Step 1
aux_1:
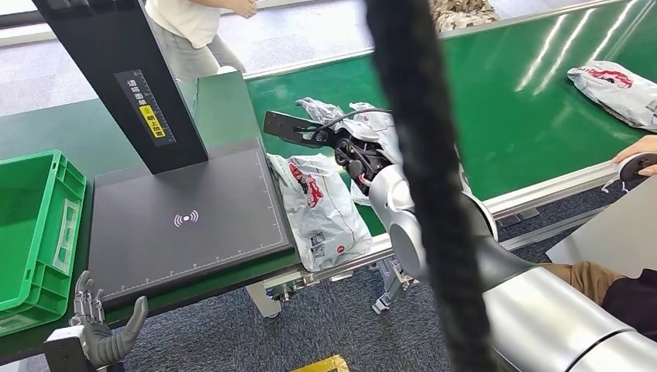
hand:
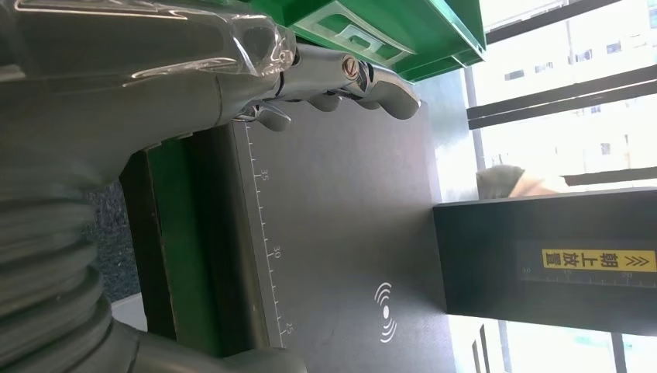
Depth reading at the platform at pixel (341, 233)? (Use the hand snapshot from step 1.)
~27.1 centimetres

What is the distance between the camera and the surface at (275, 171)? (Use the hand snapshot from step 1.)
~21.8 centimetres

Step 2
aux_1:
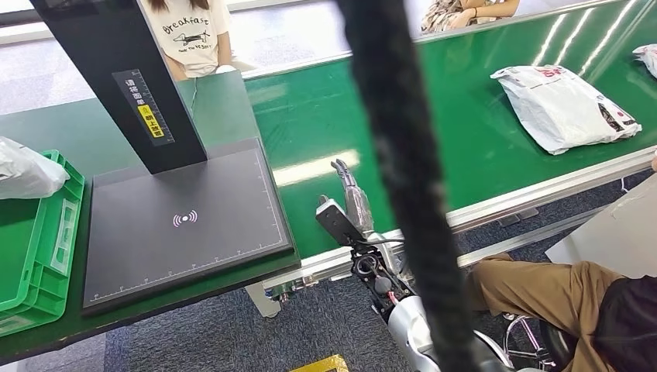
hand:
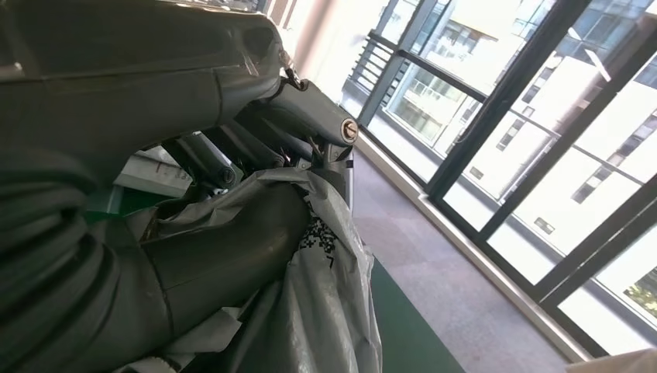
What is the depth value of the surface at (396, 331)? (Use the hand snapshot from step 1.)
~32.8 centimetres

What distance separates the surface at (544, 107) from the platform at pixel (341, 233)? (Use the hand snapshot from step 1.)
~285.8 centimetres

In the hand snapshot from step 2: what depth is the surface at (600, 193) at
~242.6 centimetres

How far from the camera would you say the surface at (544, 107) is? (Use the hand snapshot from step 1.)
~252.7 centimetres

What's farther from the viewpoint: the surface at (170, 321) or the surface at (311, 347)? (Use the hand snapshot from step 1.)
the surface at (311, 347)

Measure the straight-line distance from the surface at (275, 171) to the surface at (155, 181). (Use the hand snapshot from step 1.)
~7.0 centimetres

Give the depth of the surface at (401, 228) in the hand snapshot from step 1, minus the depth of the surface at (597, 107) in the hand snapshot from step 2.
-208.2 centimetres

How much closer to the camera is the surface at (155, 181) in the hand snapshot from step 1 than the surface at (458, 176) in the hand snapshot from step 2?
303.6 centimetres

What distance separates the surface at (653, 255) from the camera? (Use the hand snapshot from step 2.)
~221.3 centimetres

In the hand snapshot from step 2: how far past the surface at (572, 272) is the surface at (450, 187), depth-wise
~83.6 centimetres

